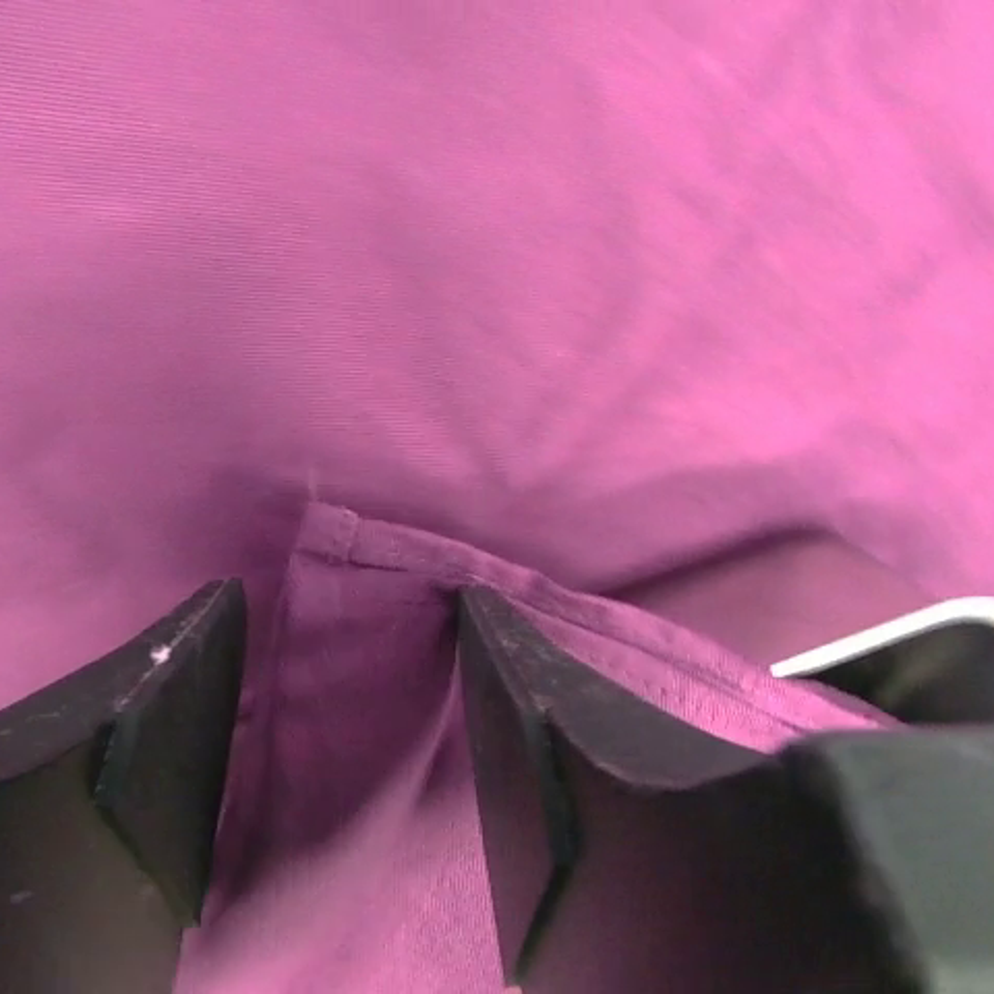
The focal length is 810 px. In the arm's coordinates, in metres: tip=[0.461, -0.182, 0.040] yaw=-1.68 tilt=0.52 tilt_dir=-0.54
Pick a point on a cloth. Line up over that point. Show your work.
Cloth: at (603, 295)
Where the gripper would land: (345, 587)
Offset right in the image ≈ 0.052 m
Offset up in the image ≈ 0.051 m
Image right, in the arm's axes = (cos(yaw), sin(yaw)) = (cos(-1.68), sin(-1.68)) = (-0.109, -0.994)
Image up, in the arm's axes = (-sin(yaw), cos(yaw)) = (0.994, -0.109)
Move = offset right * image right + offset up * image up = 0.052 * (-0.109, -0.994) + 0.051 * (0.994, -0.109) = (0.045, -0.057) m
Goal = tip + move = (0.461, -0.182) + (0.045, -0.057) = (0.506, -0.239) m
Distance to move = sqrt(0.045^2 + (-0.057)^2) = 0.073 m
Lined up already (within 0.02 m)? 0.073 >= 0.02, so no
